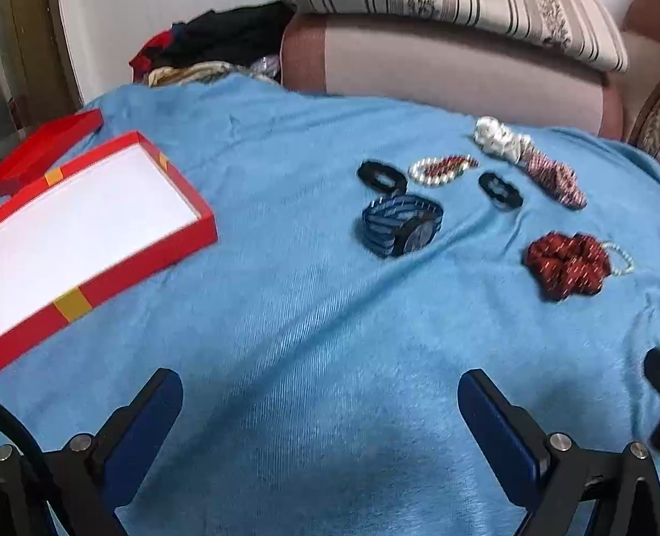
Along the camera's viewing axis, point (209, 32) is 60.0 centimetres out.
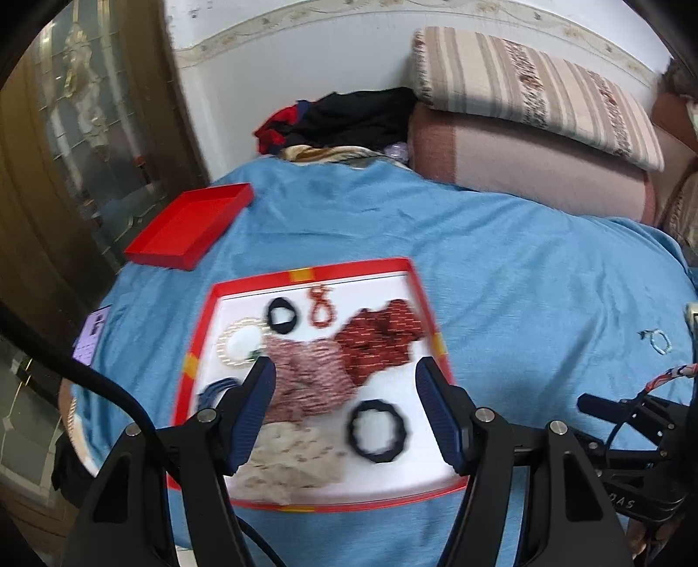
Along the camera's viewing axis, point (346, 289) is 33.2 centimetres out.
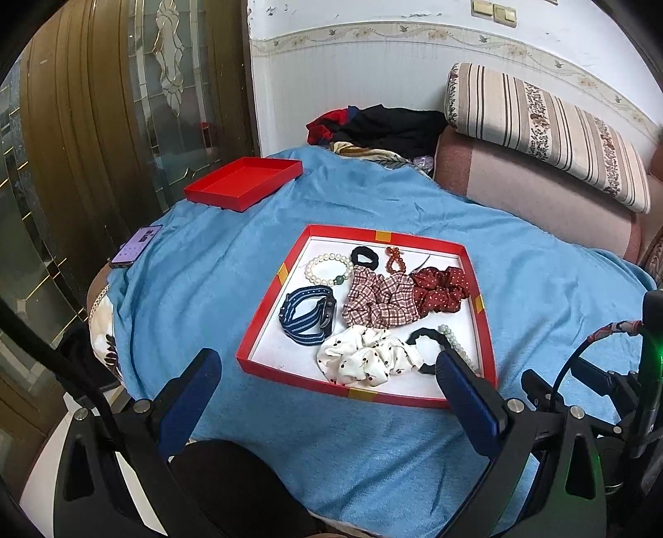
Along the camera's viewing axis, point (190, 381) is 7.6 centimetres out.
